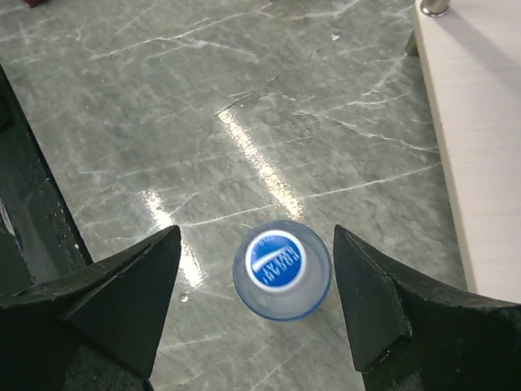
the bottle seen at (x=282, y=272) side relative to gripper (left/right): right
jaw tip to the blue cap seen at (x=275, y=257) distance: 15 mm
